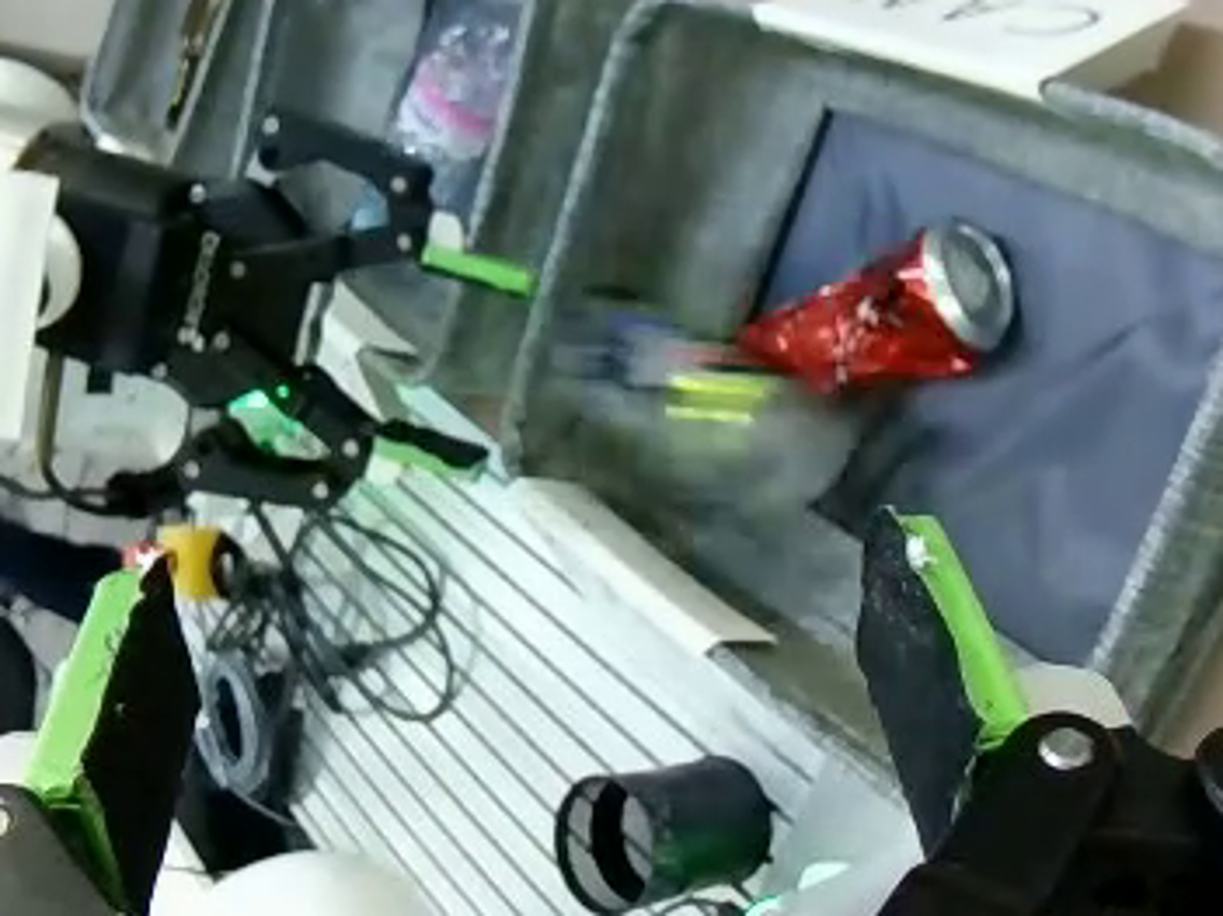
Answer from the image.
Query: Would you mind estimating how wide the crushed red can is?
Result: About 4.5 centimetres
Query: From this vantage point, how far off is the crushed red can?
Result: About 44.5 centimetres
